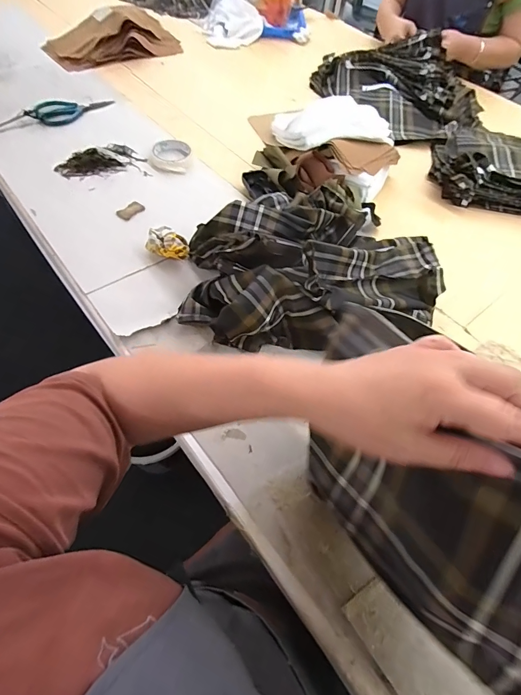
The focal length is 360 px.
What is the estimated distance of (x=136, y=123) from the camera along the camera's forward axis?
874 millimetres

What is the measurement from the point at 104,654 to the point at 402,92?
1.199m

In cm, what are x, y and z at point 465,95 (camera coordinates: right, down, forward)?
(54.7, -67.0, 96.1)

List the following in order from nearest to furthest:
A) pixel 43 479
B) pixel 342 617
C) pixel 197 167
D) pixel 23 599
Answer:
pixel 23 599
pixel 43 479
pixel 342 617
pixel 197 167

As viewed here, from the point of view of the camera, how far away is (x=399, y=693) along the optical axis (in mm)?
334

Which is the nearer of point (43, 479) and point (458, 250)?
point (43, 479)

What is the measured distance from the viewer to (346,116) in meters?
0.712

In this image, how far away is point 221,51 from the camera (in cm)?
113.8

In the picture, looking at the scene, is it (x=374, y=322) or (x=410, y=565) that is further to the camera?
(x=374, y=322)

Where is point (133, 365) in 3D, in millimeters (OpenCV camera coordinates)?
(-113, 16, 320)

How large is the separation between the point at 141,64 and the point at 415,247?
0.998 meters

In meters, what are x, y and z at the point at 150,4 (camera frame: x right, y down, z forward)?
(-0.402, -1.259, 1.322)

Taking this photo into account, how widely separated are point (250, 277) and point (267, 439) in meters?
0.214

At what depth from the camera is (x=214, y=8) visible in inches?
46.86

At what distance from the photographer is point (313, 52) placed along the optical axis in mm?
1147

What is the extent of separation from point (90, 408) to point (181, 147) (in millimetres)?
730

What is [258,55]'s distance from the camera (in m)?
1.132

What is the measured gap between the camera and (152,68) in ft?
3.395

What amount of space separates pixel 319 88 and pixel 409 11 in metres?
0.429

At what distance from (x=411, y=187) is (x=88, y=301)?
0.719m

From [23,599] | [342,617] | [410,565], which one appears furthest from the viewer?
[342,617]

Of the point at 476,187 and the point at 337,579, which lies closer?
the point at 337,579

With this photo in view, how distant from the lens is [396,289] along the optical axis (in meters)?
0.580
